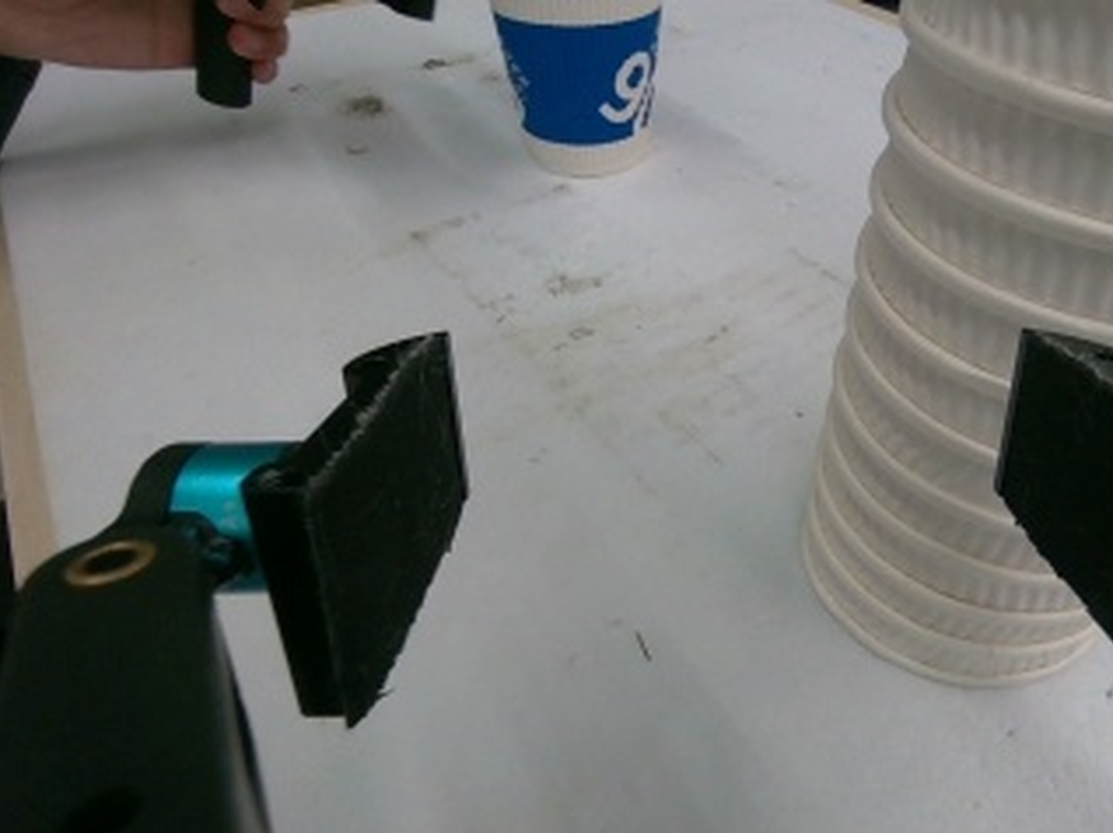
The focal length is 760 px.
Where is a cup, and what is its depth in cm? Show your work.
Position in the image: (575, 43)
Edges: (516, 89), (652, 89)
Apparent size = 652 - 516 = 136 px
Physical size ≈ 6.0 cm
Depth = focal length × physical size / apparent size = 760 × 6.0 / 136 = 33.5 cm
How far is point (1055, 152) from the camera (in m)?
0.100
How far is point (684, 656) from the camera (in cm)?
18.3
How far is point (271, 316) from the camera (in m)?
0.277
